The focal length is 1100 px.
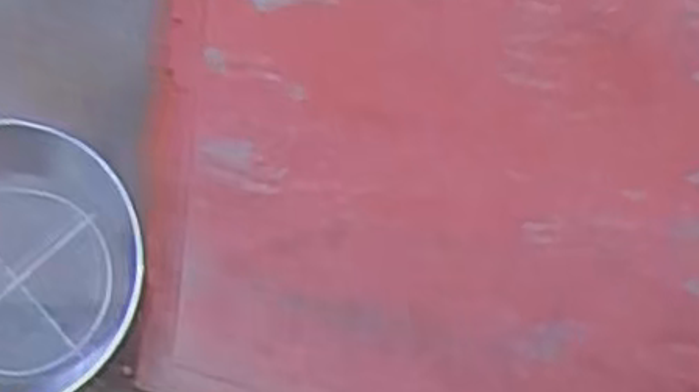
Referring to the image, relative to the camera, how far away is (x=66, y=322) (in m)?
1.413

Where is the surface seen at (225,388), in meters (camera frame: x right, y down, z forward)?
(-0.153, 0.237, 1.344)

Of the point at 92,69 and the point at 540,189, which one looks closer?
the point at 540,189

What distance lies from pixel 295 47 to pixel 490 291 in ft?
1.107

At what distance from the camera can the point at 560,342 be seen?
1.202m

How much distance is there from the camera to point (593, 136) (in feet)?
3.638

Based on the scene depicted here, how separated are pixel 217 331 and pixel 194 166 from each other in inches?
8.05

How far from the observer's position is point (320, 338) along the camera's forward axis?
1.274 meters

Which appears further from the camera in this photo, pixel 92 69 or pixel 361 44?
pixel 92 69

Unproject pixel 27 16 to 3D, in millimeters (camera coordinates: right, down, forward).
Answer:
(-392, -218, 1324)

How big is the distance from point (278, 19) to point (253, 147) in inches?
5.76

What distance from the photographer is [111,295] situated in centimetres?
139.0

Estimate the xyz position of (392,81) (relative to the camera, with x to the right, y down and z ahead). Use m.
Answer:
(0.043, -0.115, 1.117)

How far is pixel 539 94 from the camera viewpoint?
110.5 cm

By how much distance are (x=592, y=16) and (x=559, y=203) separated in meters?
0.196

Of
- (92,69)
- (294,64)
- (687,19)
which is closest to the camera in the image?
(687,19)

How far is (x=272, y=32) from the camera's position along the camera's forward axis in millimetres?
1152

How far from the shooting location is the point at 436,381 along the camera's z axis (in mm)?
1266

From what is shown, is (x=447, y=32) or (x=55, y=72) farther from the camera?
(x=55, y=72)

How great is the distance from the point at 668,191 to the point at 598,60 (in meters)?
0.153

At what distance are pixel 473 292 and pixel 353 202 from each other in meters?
0.166

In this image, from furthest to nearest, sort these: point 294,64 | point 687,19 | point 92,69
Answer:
1. point 92,69
2. point 294,64
3. point 687,19

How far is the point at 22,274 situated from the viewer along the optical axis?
1414mm
